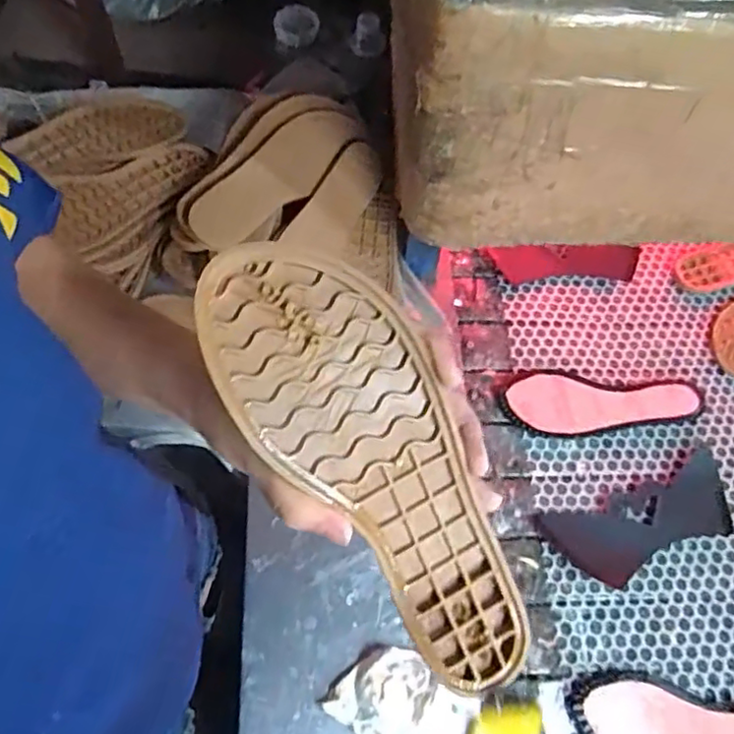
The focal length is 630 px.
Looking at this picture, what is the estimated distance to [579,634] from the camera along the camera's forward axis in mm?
621

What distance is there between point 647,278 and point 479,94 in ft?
1.354

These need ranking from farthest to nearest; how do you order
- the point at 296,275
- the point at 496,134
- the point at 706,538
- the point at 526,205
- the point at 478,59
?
1. the point at 706,538
2. the point at 526,205
3. the point at 496,134
4. the point at 478,59
5. the point at 296,275

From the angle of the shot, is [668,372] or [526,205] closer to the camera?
[526,205]

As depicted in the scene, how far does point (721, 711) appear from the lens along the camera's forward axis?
583 mm

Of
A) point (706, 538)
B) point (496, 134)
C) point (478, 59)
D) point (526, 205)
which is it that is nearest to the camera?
point (478, 59)

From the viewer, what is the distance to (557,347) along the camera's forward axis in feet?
2.485

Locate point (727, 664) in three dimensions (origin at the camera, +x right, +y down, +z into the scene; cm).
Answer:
(35.2, 29.0, 61.0)

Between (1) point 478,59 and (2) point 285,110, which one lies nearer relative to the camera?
(1) point 478,59

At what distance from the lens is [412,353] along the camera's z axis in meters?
0.288

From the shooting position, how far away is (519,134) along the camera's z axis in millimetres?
533

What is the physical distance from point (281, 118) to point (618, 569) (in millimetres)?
598

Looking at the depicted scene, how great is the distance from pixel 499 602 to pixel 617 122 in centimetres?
40.7

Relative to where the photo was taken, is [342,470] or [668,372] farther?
[668,372]

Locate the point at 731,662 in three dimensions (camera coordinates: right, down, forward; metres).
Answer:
(0.356, 0.289, 0.611)

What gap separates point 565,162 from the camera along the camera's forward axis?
55.8cm

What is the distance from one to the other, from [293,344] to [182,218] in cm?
40.3

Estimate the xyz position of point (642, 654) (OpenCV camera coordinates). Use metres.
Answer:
(0.270, 0.283, 0.614)

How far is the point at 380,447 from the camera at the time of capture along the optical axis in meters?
0.287

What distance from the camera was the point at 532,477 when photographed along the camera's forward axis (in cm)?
69.0

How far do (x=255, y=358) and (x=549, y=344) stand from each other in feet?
1.830

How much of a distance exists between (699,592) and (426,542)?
19.02 inches

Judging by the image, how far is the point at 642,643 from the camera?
618 mm
